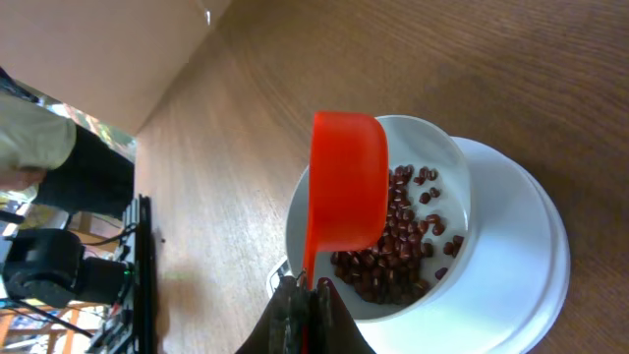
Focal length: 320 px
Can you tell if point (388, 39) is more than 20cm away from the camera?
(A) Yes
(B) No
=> A
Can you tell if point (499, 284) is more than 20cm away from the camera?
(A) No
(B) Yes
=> A
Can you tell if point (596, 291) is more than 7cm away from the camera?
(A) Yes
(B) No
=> A
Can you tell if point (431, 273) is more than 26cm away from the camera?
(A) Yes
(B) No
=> B
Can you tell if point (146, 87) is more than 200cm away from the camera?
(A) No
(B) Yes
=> A
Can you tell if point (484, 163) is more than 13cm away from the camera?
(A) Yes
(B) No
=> A
